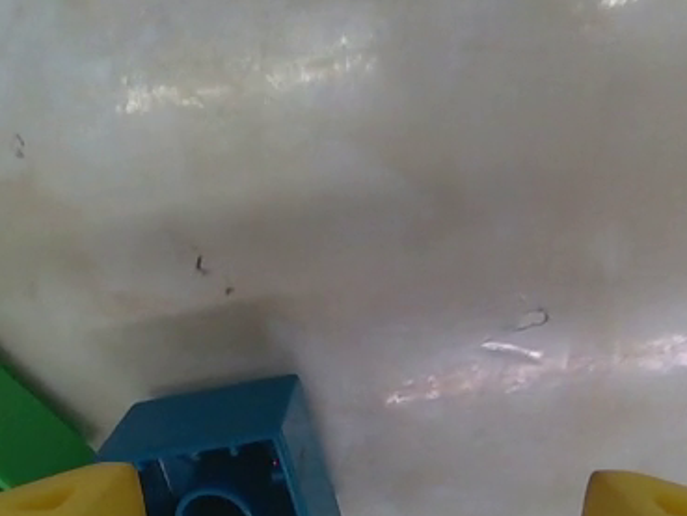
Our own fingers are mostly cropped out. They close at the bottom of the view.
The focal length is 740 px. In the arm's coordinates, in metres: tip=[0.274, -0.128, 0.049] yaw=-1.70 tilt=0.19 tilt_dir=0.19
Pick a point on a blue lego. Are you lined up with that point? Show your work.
Blue lego: pixel (242, 511)
Where the gripper would land: (375, 370)
Gap right in the image ≈ -0.021 m
Gap up in the image ≈ -0.019 m
Image right, in the arm's axes = (cos(yaw), sin(yaw)) = (cos(-1.70), sin(-1.70)) = (-0.129, -0.992)
Image up, in the arm's axes = (-sin(yaw), cos(yaw)) = (0.992, -0.129)
Move = gap right · image right + gap up · image up = -0.021 · (-0.129, -0.992) + (-0.019) · (0.992, -0.129) = (-0.016, 0.023) m
New position = tip + move = (0.274, -0.128) + (-0.016, 0.023) = (0.258, -0.105) m
Length of the move = √((-0.016)² + 0.023²) = 0.028 m
Lined up (within 0.02 m)? 0.028 ≥ 0.02, so no
